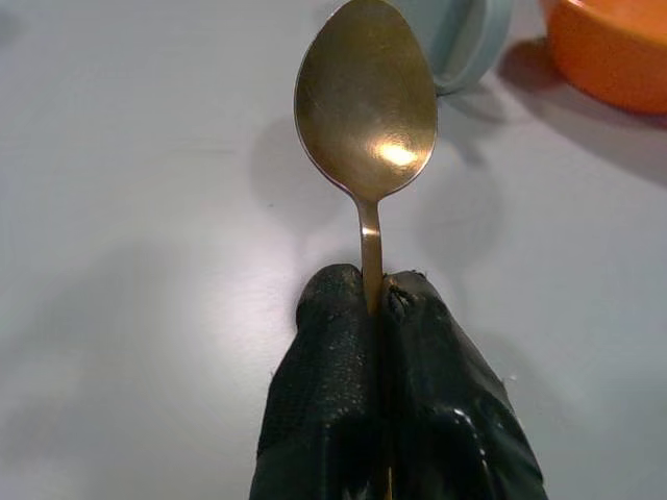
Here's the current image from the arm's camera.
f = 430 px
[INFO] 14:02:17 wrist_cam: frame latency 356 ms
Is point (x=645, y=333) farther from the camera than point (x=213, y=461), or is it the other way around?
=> Point (x=645, y=333)
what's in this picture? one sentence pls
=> A gripper with two black fingers holds a gold-coloured spoon over a pale grey surface, with part of an orange object and a light blue-green object near the top right.
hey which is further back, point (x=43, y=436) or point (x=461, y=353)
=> Point (x=43, y=436)
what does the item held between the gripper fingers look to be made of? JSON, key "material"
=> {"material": "metal"}
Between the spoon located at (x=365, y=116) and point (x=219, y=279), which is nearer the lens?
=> The spoon located at (x=365, y=116)
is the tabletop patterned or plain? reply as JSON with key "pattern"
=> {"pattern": "plain"}
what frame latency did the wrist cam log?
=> The logged frame latency was 356 ms.
